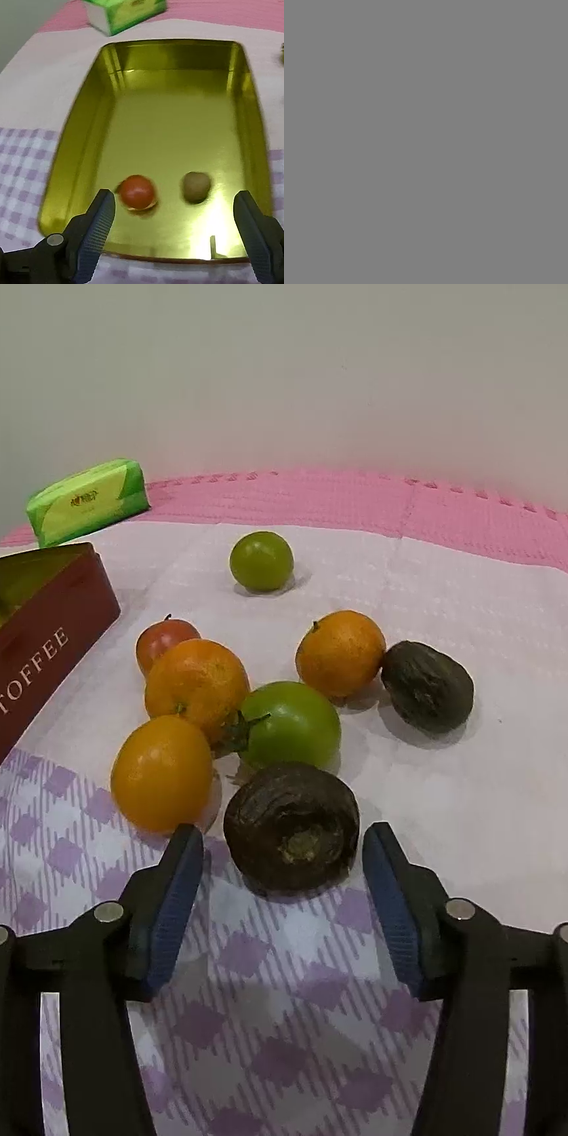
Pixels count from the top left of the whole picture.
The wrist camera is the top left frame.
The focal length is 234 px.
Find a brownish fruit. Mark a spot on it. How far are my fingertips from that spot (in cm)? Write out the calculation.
Where the fingertips would meet: pixel (172, 192), depth ~ 13.1 cm
Brownish fruit: pixel (195, 186), depth ~ 18.7 cm
Forward = object depth - fingertip depth = 18.7 - 13.1 = 5.6 cm
Right of the fingertips ~ 1.9 cm
Down from the fingertips ~ 1.0 cm
Straight-line distance = sqrt(forward**2 + right**2 + down**2) = sqrt(5.6**2 + 1.9**2 + 1.0**2) = 6.0 cm
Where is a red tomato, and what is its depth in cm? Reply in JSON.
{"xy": [136, 192], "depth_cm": 18.1}
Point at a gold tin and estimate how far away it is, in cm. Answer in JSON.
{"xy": [242, 87], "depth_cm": 25.2}
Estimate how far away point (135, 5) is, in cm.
35.4
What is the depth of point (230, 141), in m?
0.232
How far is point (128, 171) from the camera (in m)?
0.219
